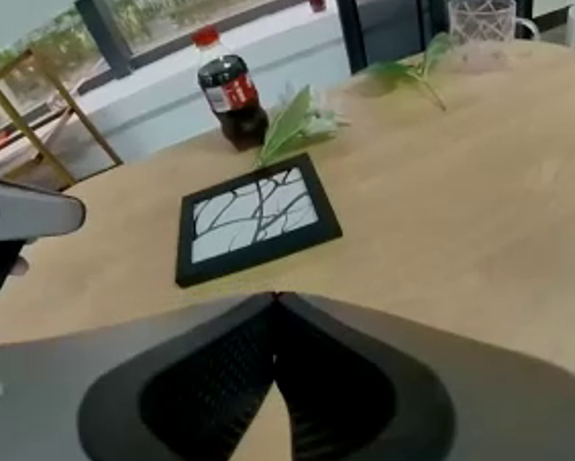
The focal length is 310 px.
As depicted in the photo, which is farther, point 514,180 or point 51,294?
point 51,294

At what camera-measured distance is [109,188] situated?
0.41 meters

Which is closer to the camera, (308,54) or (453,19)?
(453,19)

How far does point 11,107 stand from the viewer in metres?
0.50

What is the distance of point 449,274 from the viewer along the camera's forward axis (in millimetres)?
215

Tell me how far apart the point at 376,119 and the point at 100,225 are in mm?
370

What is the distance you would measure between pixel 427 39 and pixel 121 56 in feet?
3.52

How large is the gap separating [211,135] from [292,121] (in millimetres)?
154

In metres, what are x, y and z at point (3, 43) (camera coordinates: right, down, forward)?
(-1.085, -0.618, 0.752)

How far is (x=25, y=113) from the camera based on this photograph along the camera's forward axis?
107.6 centimetres

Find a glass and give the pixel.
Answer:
(484, 23)

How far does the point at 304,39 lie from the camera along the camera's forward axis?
2.806 feet

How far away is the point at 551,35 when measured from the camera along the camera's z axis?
1.00 meters

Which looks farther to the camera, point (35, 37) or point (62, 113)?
point (35, 37)

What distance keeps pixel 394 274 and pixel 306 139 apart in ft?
0.62

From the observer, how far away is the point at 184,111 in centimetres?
96.4

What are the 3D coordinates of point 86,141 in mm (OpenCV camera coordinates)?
(-717, -280, 946)

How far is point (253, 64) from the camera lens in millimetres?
884
